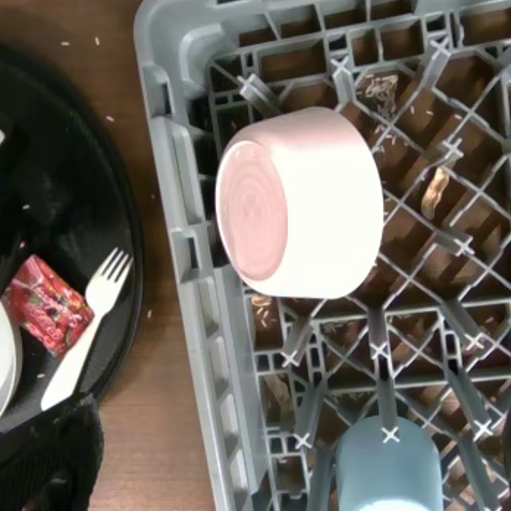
1. What distance along the pointing axis separates the jaws from the fork in metres? Number only.
0.265
2. Compute the distance along the gripper's forward axis from the finger tips to the red wrapper at (53, 313). Give it in metres. Number only.
0.260
3. Relative to where the hand is now, is the fork left or right?
left
4. Which direction and how far sideways to align the fingertips with the red wrapper at (53, 313) in metres?
left by 0.202
